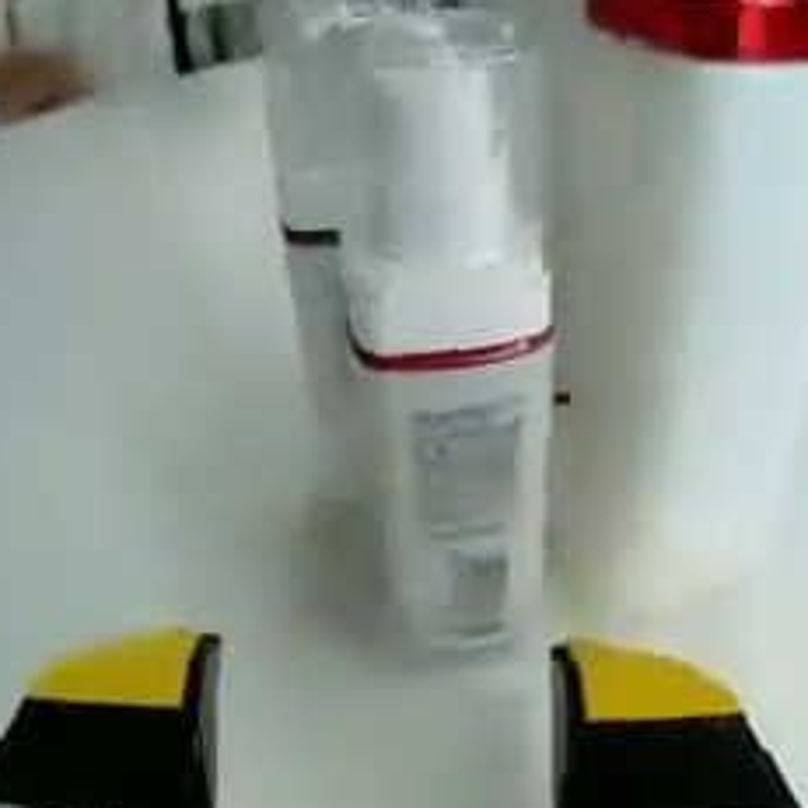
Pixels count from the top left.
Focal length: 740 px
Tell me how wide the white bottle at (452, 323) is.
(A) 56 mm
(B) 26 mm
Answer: (B) 26 mm
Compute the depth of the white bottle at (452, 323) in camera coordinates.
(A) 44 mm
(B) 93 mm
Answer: (B) 93 mm
